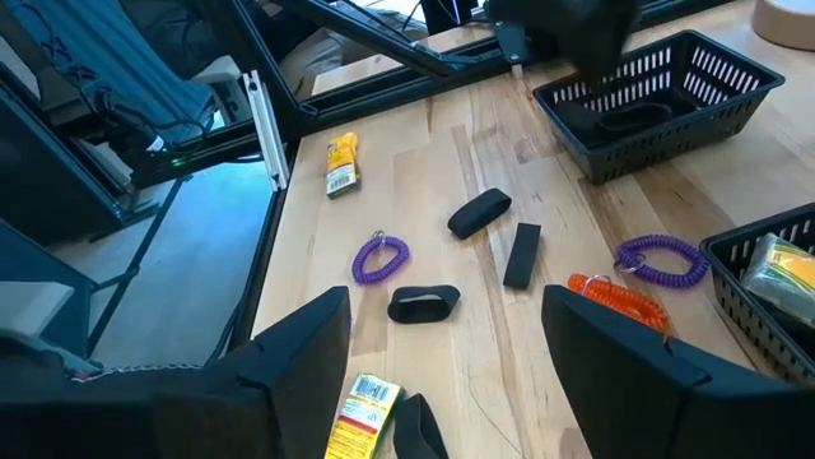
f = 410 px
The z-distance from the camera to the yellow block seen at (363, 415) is 0.274 m.
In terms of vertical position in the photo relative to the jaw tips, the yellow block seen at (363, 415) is further down.
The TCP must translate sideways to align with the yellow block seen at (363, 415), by 0.045 m to the left.
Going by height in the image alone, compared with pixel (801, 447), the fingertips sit higher.
